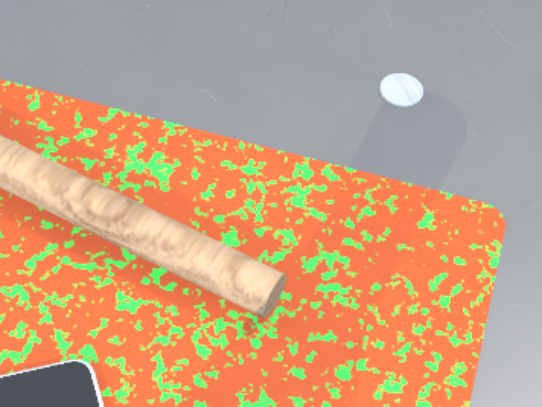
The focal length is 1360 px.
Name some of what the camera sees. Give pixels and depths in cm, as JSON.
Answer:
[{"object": "coin", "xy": [401, 90], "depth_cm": 80.3}, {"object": "hammer", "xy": [3, 157], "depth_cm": 72.1}]

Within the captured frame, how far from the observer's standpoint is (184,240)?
696 millimetres

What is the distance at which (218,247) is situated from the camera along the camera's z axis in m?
0.695

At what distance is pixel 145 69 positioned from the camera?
80.1 cm

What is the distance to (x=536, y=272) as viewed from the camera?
732mm

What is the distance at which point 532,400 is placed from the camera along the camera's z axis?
68.3cm
